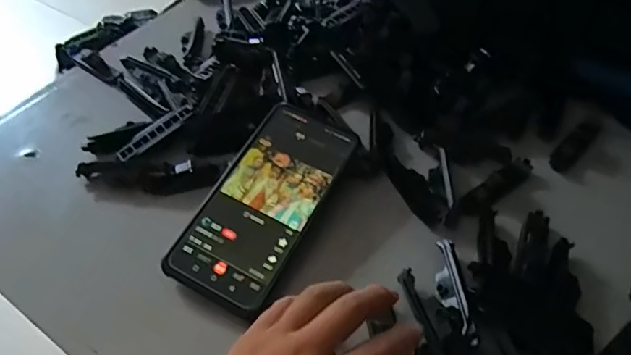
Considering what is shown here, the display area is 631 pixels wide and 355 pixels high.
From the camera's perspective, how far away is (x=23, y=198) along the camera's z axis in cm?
40.8

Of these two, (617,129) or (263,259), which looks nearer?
(263,259)

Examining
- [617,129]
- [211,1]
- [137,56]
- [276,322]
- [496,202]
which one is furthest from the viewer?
[211,1]

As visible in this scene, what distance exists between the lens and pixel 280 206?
0.366 m

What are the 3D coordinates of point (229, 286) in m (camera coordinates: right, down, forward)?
(-0.059, 0.075, 0.336)

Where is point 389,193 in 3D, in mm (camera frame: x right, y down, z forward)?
(61, 13, 400)

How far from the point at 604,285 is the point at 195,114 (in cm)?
35.1

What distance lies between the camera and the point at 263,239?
1.156 feet

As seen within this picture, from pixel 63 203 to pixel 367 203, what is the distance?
251 mm

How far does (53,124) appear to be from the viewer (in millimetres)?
464

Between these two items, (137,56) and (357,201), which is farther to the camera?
(137,56)

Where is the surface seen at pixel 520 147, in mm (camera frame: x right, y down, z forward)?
(181, -27, 431)

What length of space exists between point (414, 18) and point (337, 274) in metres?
0.264

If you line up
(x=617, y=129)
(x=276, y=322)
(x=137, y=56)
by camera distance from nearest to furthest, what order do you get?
(x=276, y=322) < (x=617, y=129) < (x=137, y=56)

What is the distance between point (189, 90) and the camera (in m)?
0.471

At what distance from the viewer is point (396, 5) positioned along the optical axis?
18.77 inches

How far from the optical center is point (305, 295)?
286 mm

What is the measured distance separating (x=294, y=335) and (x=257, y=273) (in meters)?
0.081

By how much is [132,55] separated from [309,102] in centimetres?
20.1

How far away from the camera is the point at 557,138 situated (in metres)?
0.442

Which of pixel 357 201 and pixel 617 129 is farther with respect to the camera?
pixel 617 129

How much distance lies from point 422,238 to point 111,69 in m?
0.351

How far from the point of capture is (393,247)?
1.212 ft
